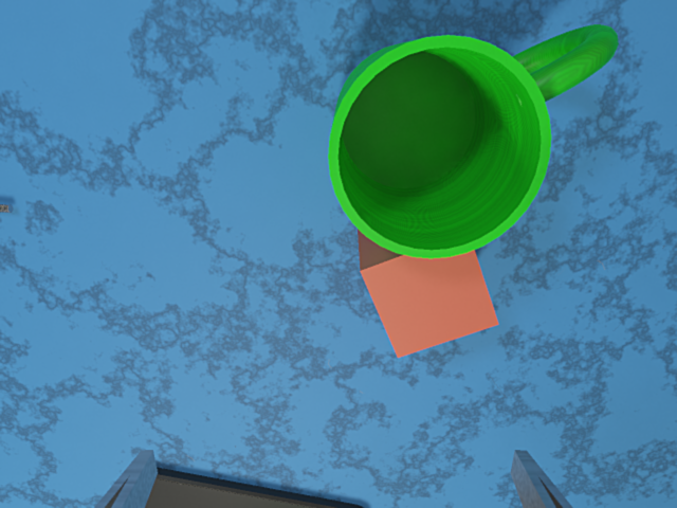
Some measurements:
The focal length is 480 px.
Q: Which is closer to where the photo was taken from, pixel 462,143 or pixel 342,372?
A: pixel 462,143
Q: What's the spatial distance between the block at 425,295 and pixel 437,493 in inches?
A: 7
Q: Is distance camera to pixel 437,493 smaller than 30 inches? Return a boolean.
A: True
